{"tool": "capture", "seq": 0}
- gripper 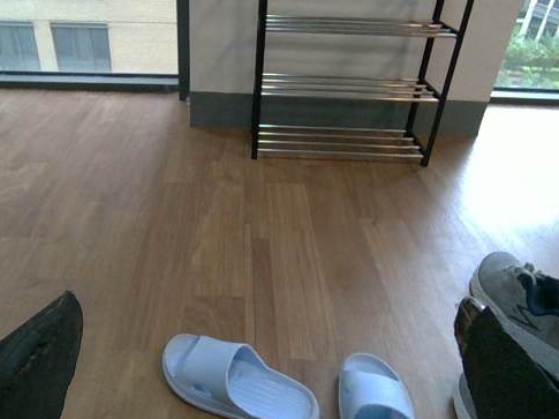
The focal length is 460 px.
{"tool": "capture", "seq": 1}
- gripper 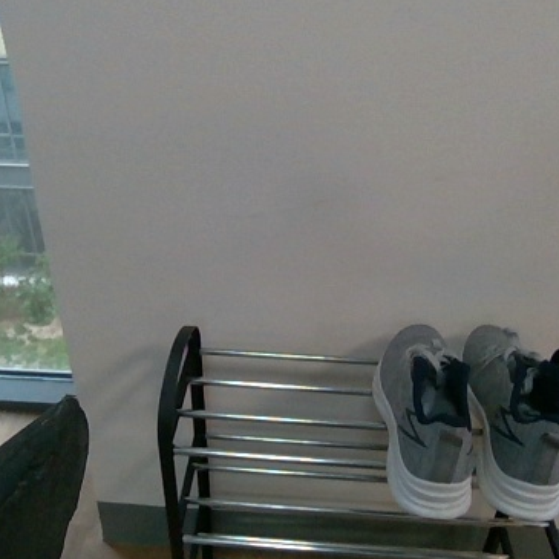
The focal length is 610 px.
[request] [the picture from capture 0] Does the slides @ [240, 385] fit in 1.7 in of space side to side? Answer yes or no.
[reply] no
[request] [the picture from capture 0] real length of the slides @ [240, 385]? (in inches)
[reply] 9.2 in
